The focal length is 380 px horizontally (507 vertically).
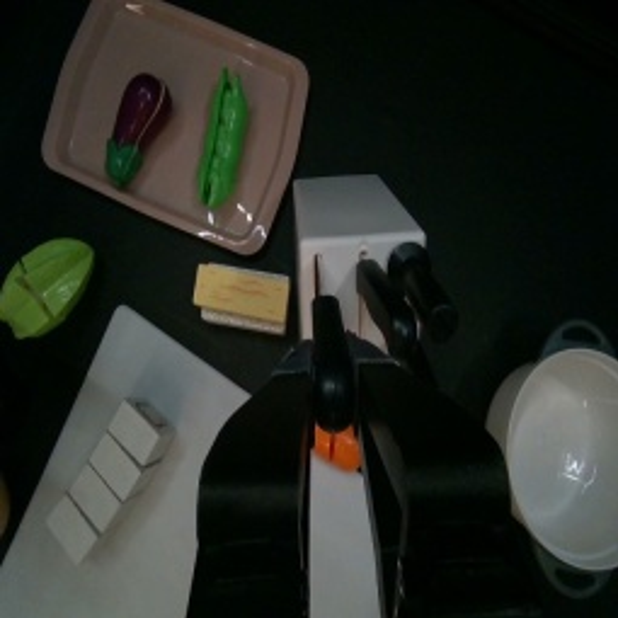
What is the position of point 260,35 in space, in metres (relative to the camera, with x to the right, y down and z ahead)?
(-0.048, -0.203, 0.376)

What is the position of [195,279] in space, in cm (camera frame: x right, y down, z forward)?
(-10.3, -2.0, 34.6)

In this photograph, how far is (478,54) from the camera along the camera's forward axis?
365 millimetres

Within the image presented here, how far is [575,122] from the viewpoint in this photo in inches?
13.92

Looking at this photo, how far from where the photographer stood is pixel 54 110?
0.35 metres

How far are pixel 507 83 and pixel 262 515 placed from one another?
1.310ft

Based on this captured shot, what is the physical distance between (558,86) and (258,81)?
28.6 centimetres

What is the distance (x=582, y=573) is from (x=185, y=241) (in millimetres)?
379

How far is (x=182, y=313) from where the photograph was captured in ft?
1.12

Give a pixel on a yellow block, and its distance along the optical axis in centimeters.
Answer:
[238, 296], 31.3 centimeters

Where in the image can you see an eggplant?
[136, 117]

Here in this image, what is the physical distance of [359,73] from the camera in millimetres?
367

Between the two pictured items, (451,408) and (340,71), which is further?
(340,71)

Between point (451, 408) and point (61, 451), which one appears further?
point (61, 451)

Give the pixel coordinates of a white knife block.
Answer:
[352,238]

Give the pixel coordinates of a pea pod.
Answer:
[219,136]

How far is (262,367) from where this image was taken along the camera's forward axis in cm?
33.5

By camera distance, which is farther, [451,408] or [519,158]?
[519,158]

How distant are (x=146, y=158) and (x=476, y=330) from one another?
12.68 inches

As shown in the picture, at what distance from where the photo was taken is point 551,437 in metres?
0.33

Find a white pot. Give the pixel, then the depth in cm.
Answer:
[563, 449], 32.3 cm

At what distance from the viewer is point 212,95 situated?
360 mm

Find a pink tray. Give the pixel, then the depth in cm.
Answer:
(272, 98), 35.9 cm
